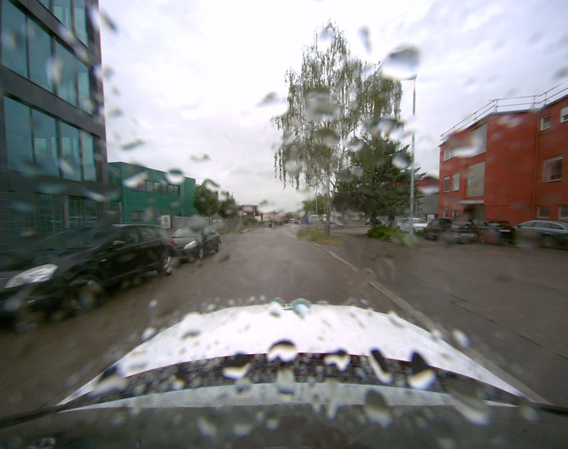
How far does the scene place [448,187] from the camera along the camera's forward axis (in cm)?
2376

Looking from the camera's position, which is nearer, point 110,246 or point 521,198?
point 110,246

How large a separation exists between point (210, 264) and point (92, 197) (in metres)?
11.4

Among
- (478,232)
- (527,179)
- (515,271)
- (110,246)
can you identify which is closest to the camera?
(110,246)

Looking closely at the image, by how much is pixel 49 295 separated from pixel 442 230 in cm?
1667

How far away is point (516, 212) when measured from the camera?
16.4 metres

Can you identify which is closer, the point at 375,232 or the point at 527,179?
the point at 375,232

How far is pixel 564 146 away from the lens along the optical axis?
46.0 feet

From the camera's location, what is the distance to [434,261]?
7.35m

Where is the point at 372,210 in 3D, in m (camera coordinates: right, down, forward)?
(6.19, -0.95, 15.53)

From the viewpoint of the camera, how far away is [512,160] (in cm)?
1625

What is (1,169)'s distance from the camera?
8638 mm

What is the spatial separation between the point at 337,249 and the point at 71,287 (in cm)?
959

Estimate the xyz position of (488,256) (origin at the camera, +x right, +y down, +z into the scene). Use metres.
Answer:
(7.31, 1.20, 7.75)

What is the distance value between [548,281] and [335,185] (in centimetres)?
1180

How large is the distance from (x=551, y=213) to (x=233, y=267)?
21.7m

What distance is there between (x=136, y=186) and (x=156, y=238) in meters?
30.6

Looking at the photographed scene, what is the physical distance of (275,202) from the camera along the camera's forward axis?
176ft

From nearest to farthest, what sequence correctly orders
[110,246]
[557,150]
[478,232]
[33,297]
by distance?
[33,297], [110,246], [478,232], [557,150]

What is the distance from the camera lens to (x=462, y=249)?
9.67m

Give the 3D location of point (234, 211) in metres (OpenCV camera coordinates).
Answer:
(-11.20, -2.45, 44.83)

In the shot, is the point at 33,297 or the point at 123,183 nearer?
the point at 33,297

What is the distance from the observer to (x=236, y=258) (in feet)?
29.7
